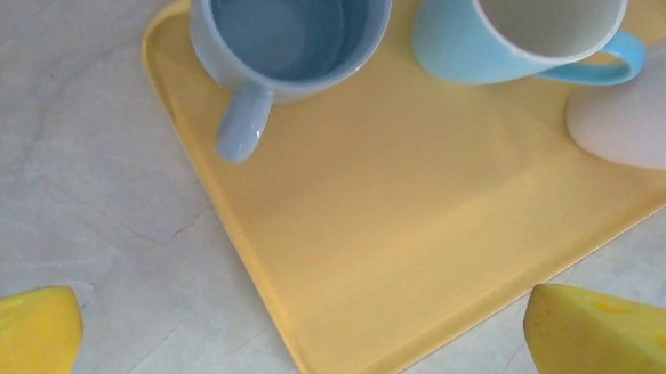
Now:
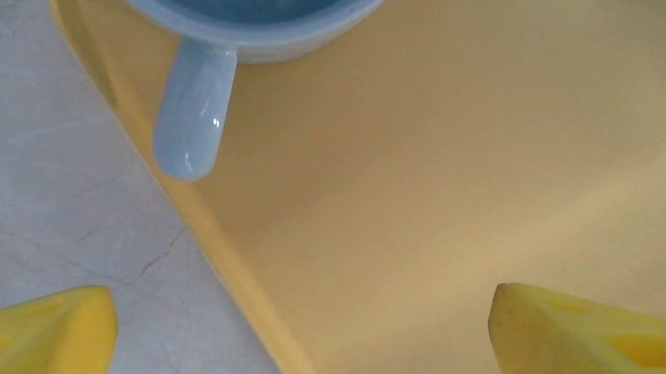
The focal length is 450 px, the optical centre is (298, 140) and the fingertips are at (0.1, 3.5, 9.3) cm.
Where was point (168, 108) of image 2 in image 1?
[235, 120]
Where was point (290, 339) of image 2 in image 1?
[272, 288]
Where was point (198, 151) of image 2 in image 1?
[246, 146]
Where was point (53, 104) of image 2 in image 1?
[126, 117]
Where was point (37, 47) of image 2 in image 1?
[121, 79]
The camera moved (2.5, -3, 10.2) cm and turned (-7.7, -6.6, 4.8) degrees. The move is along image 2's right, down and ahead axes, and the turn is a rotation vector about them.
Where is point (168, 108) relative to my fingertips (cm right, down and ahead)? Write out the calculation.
In image 1: (235, 120)
Lens distortion: small
Without the rotation = (235, 120) rotated by (7.7, 6.6, -4.8) degrees = (283, 62)
Parallax in x = 283 - 168 = 115 px
Pixels from centre = 283 - 298 = -15 px
Depth = (focal length * move right - pixels from centre * move ahead) / parallax = (450 * 2.5 - (-15) * 10.2) / 115 = (1125 - (-153)) / 115 = 1278 / 115 = 11.1 cm
Right of the camera = (x - centre x) * depth / focal length = (168 - 298) * 11.1 / 450 = -3.2 cm
Down from the camera = (y - centre y) * depth / focal length = (108 - 140) * 11.1 / 450 = -0.8 cm
Offset = (right, down, depth) - fingertips = (-3.2, -0.8, 11.1) - (0.1, 3.5, 9.3) = (-3.3, -4.3, 1.8) cm
Between the fingers? no
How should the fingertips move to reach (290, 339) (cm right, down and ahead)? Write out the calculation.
In image 1: (272, 288)
Lens distortion: small
Without the rotation = (272, 288) rotated by (7.7, 6.6, -4.8) degrees = (334, 223)
Parallax in y = 223 - 339 = -116 px
Pixels from centre = 223 - 140 = 83 px
Depth = (focal length * move down - pixels from centre * move ahead) / parallax = (450 * (-3) - 83 * 10.2) / (-116) = (-1350 - 846.6) / (-116) = -2196.6 / (-116) = 18.9 cm
Right of the camera = (x - centre x) * depth / focal length = (290 - 298) * 18.9 / 450 = -0.3 cm
Down from the camera = (y - centre y) * depth / focal length = (339 - 140) * 18.9 / 450 = 8.4 cm
Offset = (right, down, depth) - fingertips = (-0.3, 8.4, 18.9) - (0.1, 3.5, 9.3) = (-0.4, 4.9, 9.6) cm
Between the fingers? no
